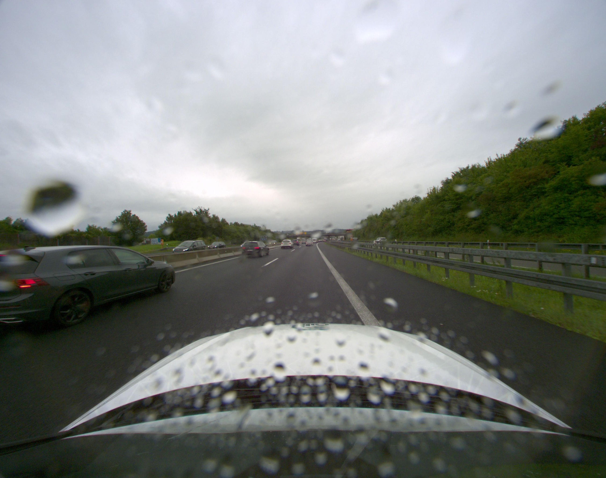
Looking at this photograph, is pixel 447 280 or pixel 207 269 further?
pixel 207 269

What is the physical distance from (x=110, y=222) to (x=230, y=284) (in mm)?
52390

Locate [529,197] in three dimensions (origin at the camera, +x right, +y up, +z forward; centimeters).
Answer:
(2243, 400, 2284)

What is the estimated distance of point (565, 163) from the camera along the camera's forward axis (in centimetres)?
2052

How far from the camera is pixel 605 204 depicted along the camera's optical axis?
16587mm

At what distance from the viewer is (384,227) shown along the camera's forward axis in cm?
6614

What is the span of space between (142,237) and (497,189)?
199ft

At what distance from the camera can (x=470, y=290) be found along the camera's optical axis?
6.27 metres

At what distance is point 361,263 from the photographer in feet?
45.9

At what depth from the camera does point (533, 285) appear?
4.83 meters

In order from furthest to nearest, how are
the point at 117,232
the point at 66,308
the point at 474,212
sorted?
1. the point at 117,232
2. the point at 474,212
3. the point at 66,308

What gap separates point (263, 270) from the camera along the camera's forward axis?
1160 centimetres

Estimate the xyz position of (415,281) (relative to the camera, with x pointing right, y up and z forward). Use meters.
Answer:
(3.86, -1.53, 8.07)

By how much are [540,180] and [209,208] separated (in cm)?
6925

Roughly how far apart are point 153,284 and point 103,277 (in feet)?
5.02

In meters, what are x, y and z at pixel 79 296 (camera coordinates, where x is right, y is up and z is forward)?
(-4.27, -1.08, 4.25)

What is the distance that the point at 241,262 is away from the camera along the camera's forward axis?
1551 centimetres

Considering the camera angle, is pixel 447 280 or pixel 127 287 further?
pixel 447 280

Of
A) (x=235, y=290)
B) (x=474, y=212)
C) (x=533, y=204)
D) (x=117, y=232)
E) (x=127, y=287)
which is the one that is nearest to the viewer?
(x=127, y=287)

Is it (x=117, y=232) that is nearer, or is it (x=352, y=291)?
(x=352, y=291)

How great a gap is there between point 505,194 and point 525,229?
4618 mm

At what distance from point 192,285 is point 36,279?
418 centimetres

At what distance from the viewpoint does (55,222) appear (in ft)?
198
